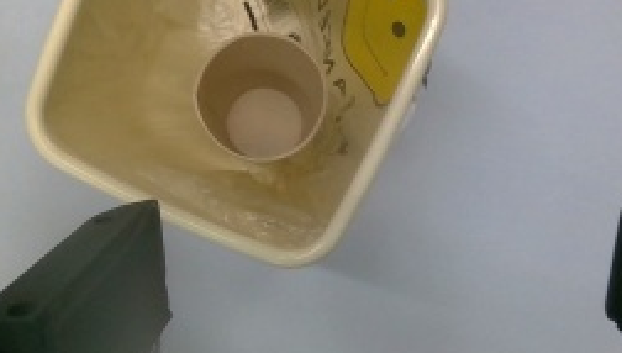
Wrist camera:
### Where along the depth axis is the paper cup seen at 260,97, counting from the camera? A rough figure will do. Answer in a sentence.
The photo places the paper cup seen at 260,97 at a depth of 380 mm.

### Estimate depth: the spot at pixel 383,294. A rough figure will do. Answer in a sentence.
From where the picture was taken, the spot at pixel 383,294 is about 406 mm away.

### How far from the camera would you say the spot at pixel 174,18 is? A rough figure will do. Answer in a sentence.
Judging by eye, the spot at pixel 174,18 is 356 mm from the camera.

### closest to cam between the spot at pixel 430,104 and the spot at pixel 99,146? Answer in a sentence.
Between the spot at pixel 99,146 and the spot at pixel 430,104, the nearer to the camera turns out to be the spot at pixel 99,146.

